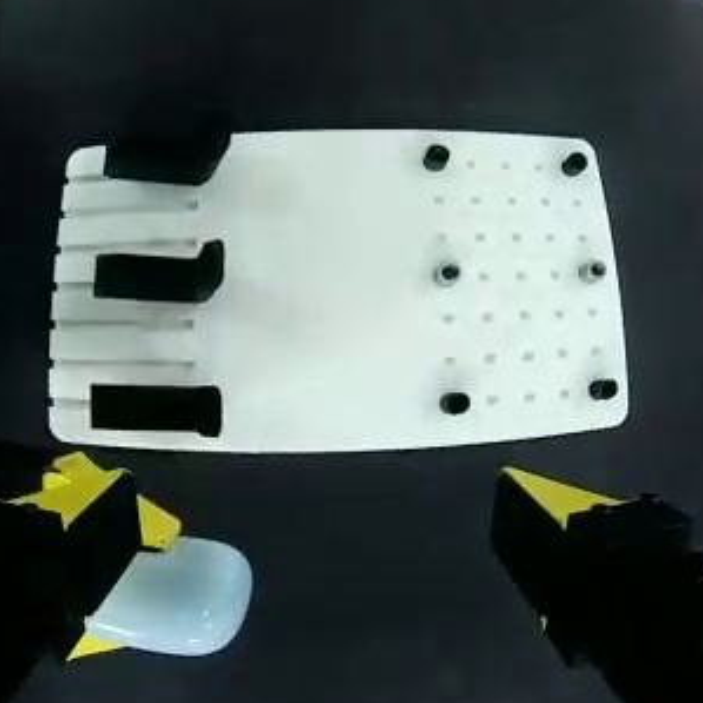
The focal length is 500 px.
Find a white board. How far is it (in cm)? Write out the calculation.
Location: (332, 342)
Edges: (332, 133), (341, 450)
Span in the image = √((341 - 332)² + (450 - 133)²) = 317 px
Real span ≈ 15.6 cm
Distance from the camera = focal length · real span / span in the image = 500 · 15.6 / 317 = 24.6 cm
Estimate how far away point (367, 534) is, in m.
0.217
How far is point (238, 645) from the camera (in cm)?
20.6
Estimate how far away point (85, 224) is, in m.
0.235
